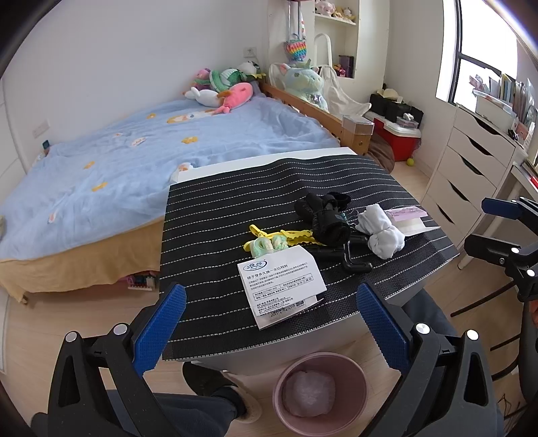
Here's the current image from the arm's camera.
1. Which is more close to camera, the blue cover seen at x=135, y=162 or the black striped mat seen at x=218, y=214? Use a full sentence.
The nearer to the camera, of the blue cover seen at x=135, y=162 and the black striped mat seen at x=218, y=214, is the black striped mat.
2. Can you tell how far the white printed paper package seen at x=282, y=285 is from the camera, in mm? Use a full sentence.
Measured from the camera, the white printed paper package seen at x=282, y=285 is 167 millimeters away.
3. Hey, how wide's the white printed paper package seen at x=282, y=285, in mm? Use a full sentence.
The real-world width of the white printed paper package seen at x=282, y=285 is close to 66 millimeters.
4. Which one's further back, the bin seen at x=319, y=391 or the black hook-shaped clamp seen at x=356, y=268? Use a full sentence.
As for the bin seen at x=319, y=391 and the black hook-shaped clamp seen at x=356, y=268, the farther away is the bin.
